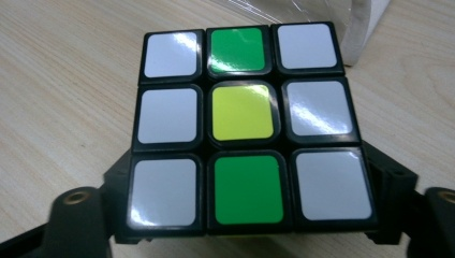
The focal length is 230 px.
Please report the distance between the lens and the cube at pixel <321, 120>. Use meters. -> 0.053 m
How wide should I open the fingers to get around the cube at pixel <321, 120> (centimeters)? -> 1.5 cm
